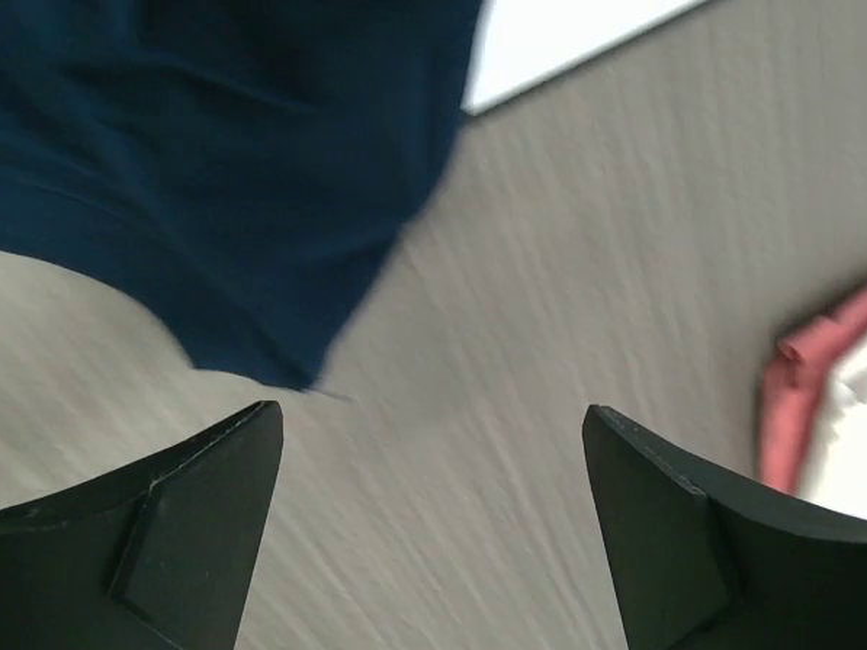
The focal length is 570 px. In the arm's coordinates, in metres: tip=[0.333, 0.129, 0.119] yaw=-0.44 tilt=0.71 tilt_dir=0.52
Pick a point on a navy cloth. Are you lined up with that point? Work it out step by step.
Navy cloth: pixel (227, 160)
Spot straight below the gripper: (333, 329)
Offset right in the image: about -0.033 m
Offset up in the image: about 0.064 m
Image right, in the arm's axes = (cos(yaw), sin(yaw)) = (cos(-0.44), sin(-0.44)) = (0.905, -0.426)
Image up, in the arm's axes = (-sin(yaw), cos(yaw)) = (0.426, 0.905)
Move = offset right * image right + offset up * image up = -0.033 * (0.905, -0.426) + 0.064 * (0.426, 0.905) = (-0.003, 0.072) m
New position = tip + move = (0.333, 0.129) + (-0.003, 0.072) = (0.330, 0.201) m
Distance to move = sqrt((-0.003)^2 + 0.072^2) = 0.072 m
Lined up (within 0.02 m)? 0.072 >= 0.02, so no
